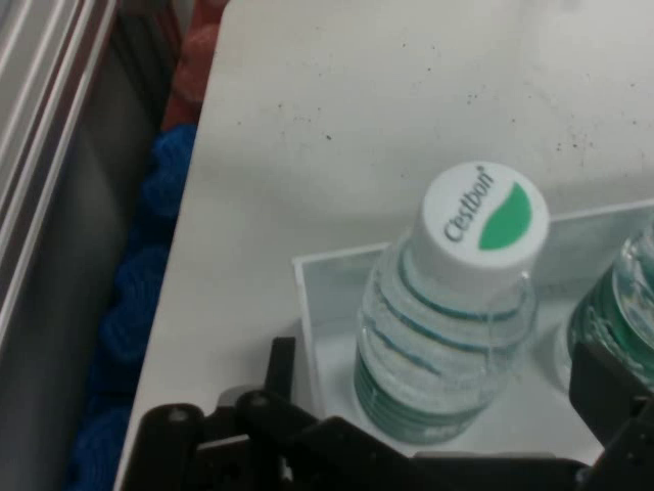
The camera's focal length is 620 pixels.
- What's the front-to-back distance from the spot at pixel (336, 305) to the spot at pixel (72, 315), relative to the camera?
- 233 mm
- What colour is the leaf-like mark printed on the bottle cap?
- Green
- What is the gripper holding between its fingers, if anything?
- Nothing
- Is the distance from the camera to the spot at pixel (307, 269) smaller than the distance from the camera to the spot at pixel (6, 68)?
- yes
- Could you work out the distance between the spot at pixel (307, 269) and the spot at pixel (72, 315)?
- 355 mm
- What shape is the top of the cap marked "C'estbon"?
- Round
